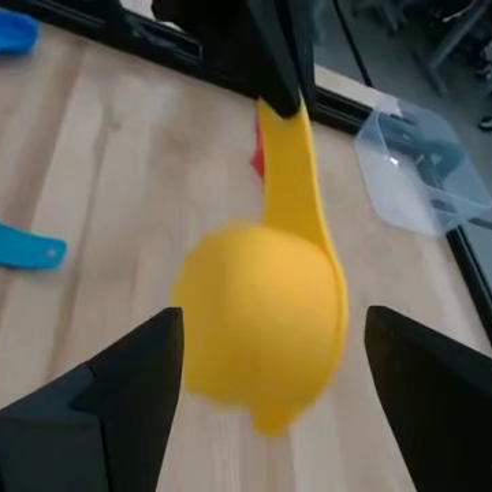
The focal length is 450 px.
Query: What about the bowl at <263, 321>, within 3 inches of the jaw tips? Reply YES or NO.
Result: YES.
